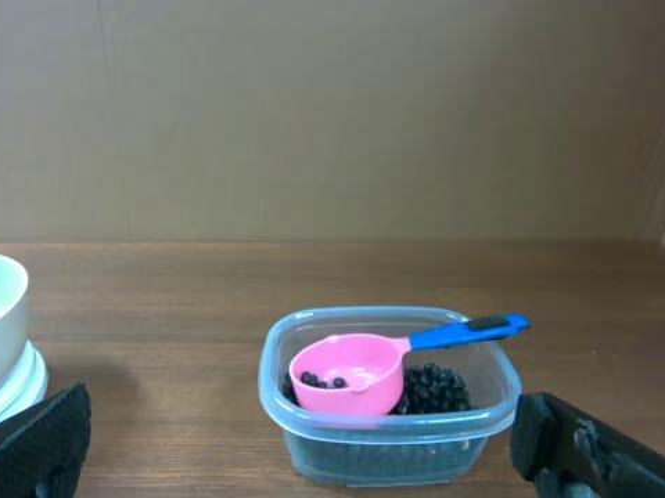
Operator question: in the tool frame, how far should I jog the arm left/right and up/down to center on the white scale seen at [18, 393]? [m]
left: 0.206; down: 0.154
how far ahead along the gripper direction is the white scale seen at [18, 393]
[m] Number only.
0.171
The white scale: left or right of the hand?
left
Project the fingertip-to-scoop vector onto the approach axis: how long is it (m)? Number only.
0.180
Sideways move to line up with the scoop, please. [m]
right: 0.031
